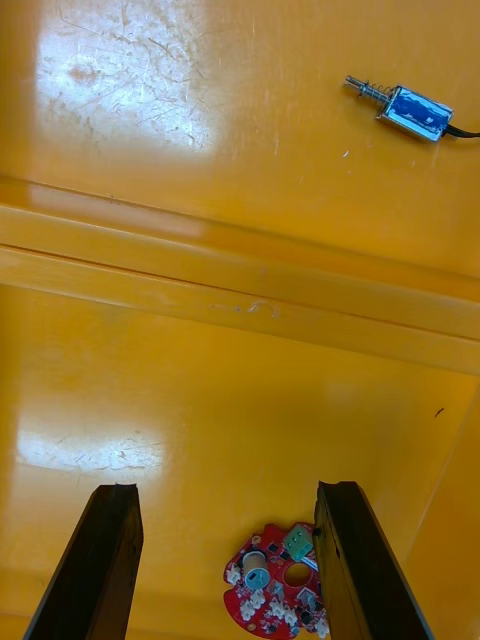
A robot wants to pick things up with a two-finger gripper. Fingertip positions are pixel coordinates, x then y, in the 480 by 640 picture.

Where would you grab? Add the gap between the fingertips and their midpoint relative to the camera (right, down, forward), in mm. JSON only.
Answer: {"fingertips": [[371, 144], [409, 68]], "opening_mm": 37, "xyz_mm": [78, -99, 190]}

